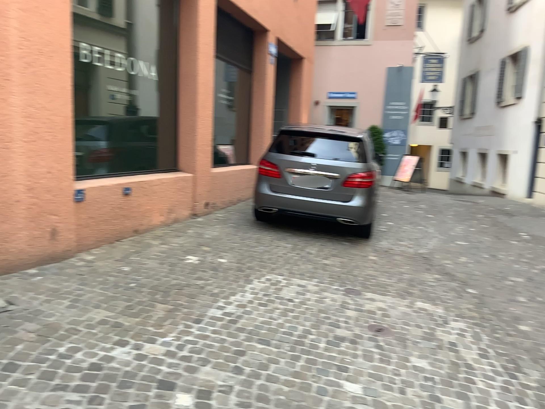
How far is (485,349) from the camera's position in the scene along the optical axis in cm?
338

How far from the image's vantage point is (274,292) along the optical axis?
3986 millimetres

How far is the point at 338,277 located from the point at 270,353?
75.1 inches

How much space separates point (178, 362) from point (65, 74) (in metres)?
2.64

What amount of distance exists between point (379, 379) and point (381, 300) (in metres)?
1.41

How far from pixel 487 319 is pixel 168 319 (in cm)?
276

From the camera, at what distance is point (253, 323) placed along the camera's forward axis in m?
3.29

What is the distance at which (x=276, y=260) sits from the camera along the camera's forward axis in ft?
16.2

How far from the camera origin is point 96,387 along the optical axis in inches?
89.4

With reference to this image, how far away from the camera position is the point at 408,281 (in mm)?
4773

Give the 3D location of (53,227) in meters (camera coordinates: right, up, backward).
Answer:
(-1.88, -0.20, -3.95)

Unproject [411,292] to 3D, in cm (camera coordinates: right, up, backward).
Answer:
(140, -86, -445)

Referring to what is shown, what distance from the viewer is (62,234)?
4039mm

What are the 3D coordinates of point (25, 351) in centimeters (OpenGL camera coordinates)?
(-133, -80, -247)

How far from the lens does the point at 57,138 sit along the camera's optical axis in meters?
3.86

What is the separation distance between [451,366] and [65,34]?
3.93 meters

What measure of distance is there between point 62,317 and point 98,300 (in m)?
0.38

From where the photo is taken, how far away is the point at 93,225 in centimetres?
448
